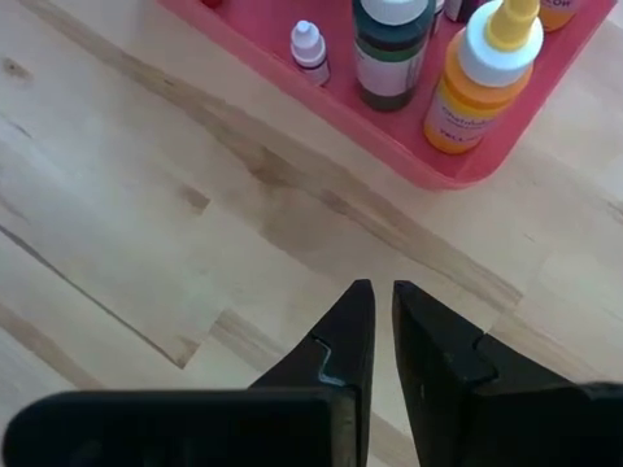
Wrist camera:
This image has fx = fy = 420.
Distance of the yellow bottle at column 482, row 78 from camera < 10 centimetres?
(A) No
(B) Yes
A
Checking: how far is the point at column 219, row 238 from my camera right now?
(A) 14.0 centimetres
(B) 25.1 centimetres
B
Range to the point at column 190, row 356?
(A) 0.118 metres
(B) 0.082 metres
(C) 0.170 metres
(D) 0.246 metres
D
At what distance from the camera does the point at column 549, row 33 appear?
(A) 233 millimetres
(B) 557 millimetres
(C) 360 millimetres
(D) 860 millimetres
A
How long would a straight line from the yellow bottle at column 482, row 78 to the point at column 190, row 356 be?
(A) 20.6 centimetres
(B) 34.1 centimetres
A
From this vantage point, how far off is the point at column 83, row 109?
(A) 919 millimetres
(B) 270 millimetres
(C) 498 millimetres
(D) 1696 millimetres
B
